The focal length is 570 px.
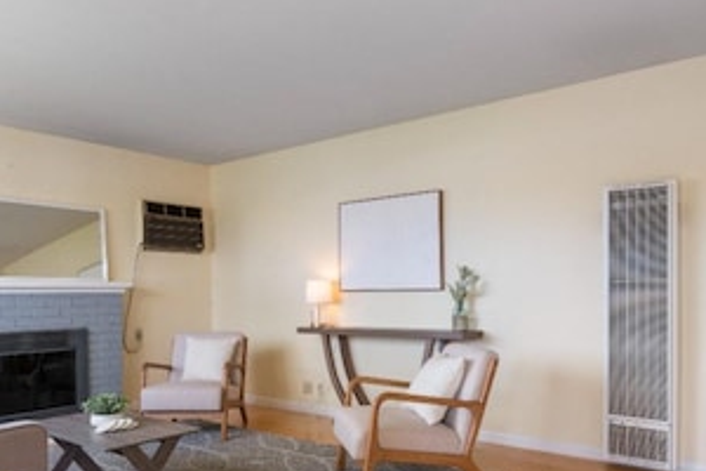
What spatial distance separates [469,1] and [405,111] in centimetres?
163

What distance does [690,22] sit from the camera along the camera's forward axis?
290 cm

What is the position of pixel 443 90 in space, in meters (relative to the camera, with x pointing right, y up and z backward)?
(0.62, 0.94, -3.91)

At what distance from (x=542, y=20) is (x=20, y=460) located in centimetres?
289

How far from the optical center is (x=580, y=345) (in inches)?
141

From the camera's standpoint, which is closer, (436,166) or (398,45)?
(398,45)

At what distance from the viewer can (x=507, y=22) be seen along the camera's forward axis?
294 centimetres

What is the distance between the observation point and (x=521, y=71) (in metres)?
3.56

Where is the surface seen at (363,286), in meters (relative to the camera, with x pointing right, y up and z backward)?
(0.10, -0.45, -4.70)

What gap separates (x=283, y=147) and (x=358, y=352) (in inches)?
79.0

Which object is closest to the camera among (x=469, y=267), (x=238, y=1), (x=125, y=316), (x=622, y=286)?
(x=238, y=1)

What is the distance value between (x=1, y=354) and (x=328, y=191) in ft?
9.38

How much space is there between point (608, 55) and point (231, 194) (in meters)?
3.72

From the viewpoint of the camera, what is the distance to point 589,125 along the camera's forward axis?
3683 millimetres

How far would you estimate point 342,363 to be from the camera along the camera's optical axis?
465 cm

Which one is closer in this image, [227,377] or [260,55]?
[260,55]

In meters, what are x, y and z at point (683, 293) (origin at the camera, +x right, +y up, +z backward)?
(1.94, -0.35, -3.24)

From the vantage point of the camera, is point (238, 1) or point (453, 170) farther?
point (453, 170)

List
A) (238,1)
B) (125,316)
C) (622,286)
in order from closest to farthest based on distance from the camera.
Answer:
(238,1)
(622,286)
(125,316)

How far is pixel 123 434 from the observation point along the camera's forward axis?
2.59 metres

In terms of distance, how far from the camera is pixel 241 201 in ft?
18.8

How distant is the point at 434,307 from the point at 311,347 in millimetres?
1318

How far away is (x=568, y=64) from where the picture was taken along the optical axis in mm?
3446
